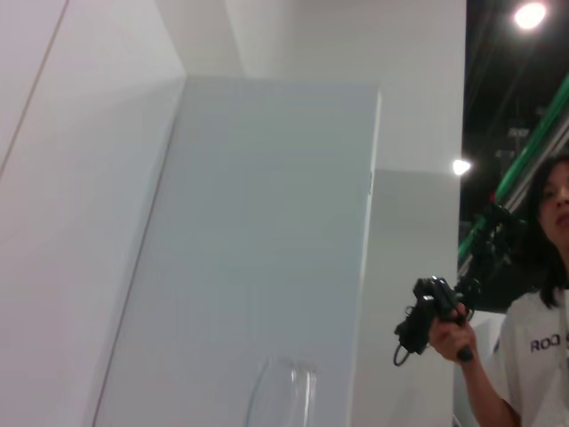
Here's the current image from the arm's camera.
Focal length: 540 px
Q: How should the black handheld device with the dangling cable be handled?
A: Hold it firmly, avoid snagging the cable
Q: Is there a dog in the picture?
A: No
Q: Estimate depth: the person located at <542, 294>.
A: 116.5cm
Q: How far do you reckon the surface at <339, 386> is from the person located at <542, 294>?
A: 61.1cm
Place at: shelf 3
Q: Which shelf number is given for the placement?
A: 3
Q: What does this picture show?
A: A person with dark hair and a white shirt stands at the right holding a black device, beside tall white panels under bright ceiling lights.
